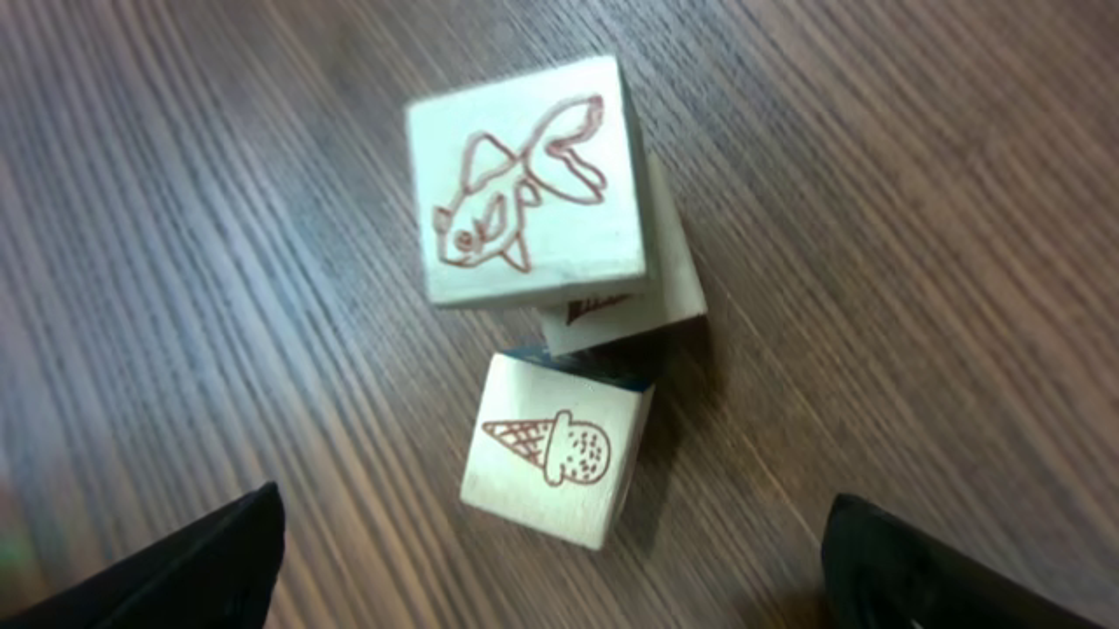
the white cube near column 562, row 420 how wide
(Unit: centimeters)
3.0 cm.
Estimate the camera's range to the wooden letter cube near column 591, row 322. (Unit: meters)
0.102 m.
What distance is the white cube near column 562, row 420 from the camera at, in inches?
4.1 in.
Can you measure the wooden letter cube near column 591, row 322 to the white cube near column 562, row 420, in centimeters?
1.9 cm.
